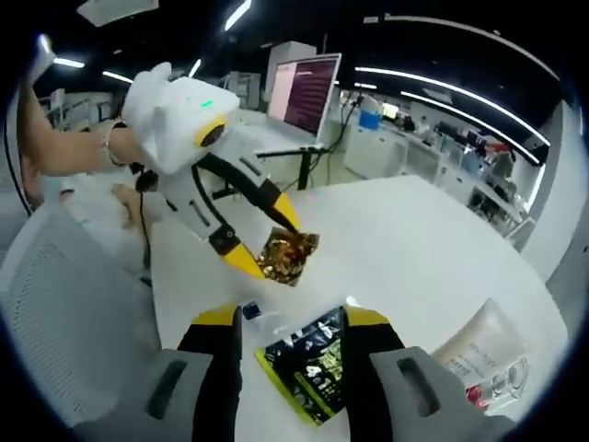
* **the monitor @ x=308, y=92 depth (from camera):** 43.5 centimetres
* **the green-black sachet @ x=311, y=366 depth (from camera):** 18.0 centimetres
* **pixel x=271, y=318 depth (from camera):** 23.2 centimetres
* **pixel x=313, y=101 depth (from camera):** 42.7 centimetres
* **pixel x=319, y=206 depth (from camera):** 47.7 centimetres
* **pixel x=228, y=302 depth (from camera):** 24.2 centimetres
